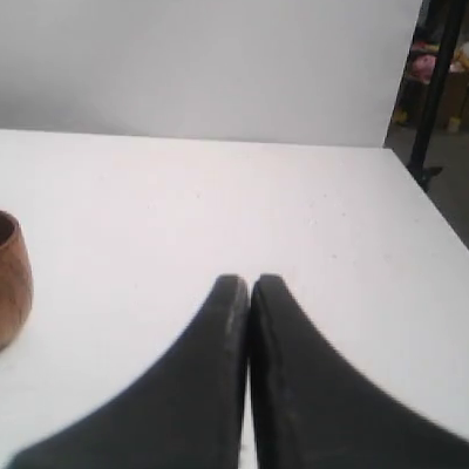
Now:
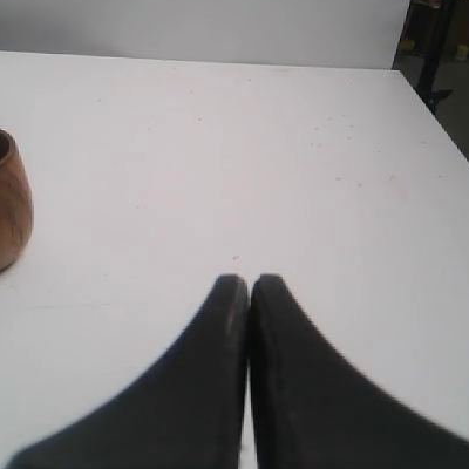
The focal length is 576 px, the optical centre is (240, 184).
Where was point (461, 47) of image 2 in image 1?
[452, 119]
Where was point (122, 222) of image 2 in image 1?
[120, 300]
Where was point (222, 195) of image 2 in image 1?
[219, 272]
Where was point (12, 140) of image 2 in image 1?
[16, 223]
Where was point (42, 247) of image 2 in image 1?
[40, 327]
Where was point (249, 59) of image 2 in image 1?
[246, 137]
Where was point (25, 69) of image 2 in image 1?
[29, 147]
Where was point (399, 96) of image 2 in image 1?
[391, 174]
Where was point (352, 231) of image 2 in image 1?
[347, 310]
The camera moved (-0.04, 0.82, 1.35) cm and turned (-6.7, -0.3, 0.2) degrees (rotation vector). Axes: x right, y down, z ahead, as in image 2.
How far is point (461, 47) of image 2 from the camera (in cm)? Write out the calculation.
Same point in image 1: (452, 119)
Lens distortion: small
Without the rotation = (452, 119) rotated by (6.7, 0.3, -0.2) degrees = (459, 49)
Disparity in x = 459 − 461 = -2 px, too small to triangulate
Depth by eye ≈ 325.4 cm
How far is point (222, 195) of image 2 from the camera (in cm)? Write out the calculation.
Same point in image 1: (219, 272)
Lens distortion: small
Without the rotation = (219, 272) rotated by (6.7, 0.3, -0.2) degrees = (222, 204)
Disparity in y = 204 − 195 = 9 px, too small to triangulate
Depth by eye ≈ 46.1 cm
